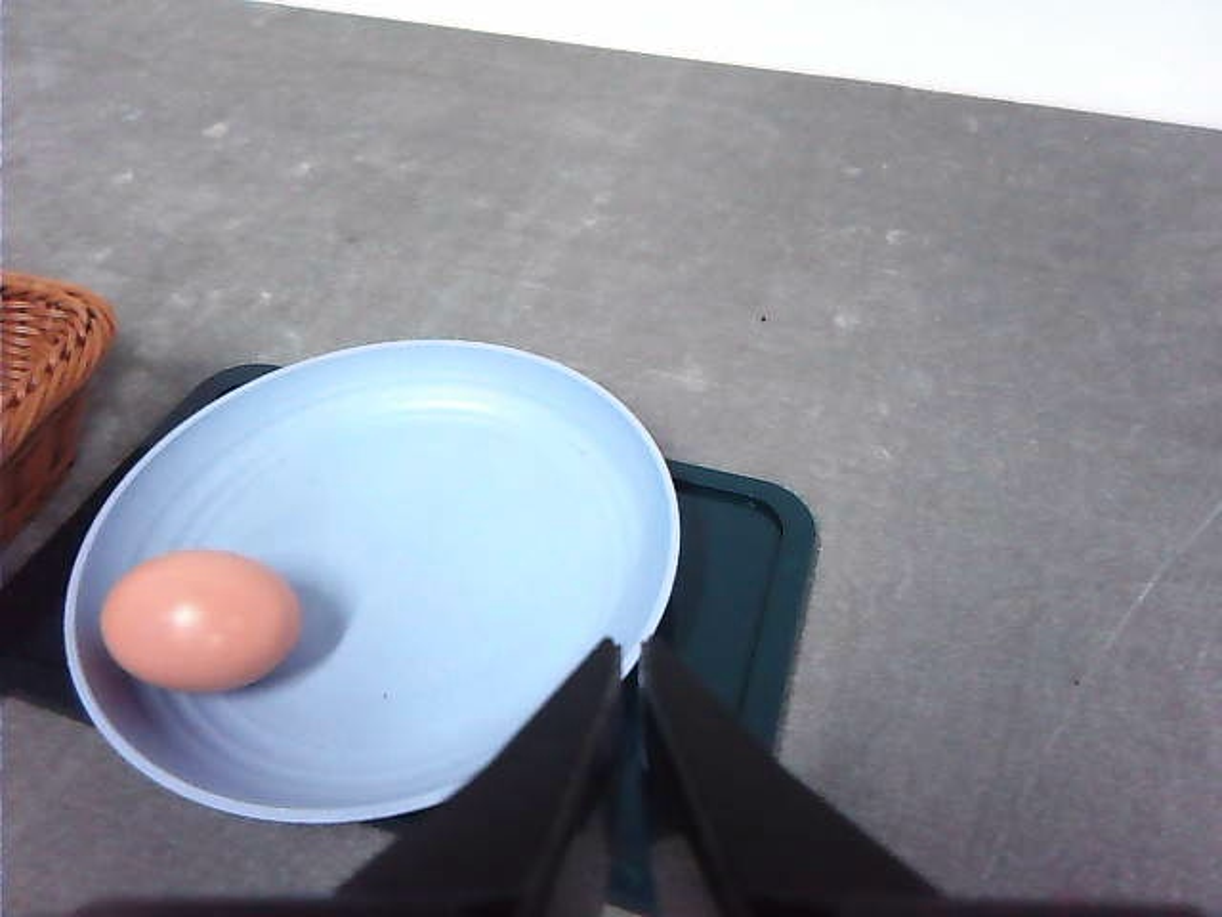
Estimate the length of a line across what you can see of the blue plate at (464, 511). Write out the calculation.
Actual size ≈ 19.5 cm
Edges: (117, 748), (614, 399)
Size in pixels = sqrt((614 - 117)^2 + (748 - 399)^2) = 607 px
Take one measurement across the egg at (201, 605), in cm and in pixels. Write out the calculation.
Actual size ≈ 4.2 cm
Edges: (201, 551), (201, 690)
Size in pixels = 690 - 551 = 139 px
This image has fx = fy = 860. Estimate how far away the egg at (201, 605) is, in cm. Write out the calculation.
Depth = focal length * actual size / size in pixels = 860 * 4.2 / 139 = 26.0 cm
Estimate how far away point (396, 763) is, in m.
0.259
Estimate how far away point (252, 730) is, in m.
0.265
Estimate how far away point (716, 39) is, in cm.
61.9
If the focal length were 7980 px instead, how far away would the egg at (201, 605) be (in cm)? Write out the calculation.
Depth = focal length * actual size / size in pixels = 7980 * 4.2 / 139 = 241.1 cm
